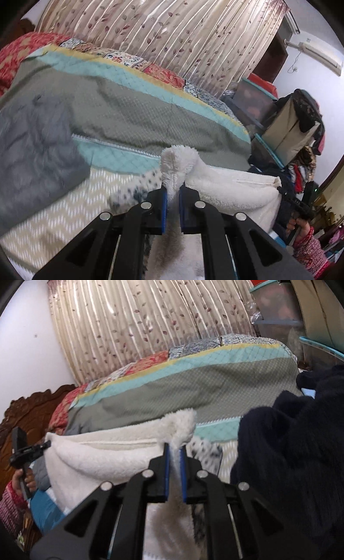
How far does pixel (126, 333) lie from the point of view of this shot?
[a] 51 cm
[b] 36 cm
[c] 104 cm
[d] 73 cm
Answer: c
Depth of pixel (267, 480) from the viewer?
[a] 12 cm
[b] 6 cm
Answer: a
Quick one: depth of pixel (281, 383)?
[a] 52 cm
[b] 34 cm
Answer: b
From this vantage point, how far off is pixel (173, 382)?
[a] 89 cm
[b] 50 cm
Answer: b
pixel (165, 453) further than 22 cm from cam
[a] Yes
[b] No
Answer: b
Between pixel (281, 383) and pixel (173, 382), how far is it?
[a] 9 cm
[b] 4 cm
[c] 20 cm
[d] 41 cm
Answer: d
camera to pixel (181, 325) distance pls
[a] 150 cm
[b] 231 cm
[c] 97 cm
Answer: c
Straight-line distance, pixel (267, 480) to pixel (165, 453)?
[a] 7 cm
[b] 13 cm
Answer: b
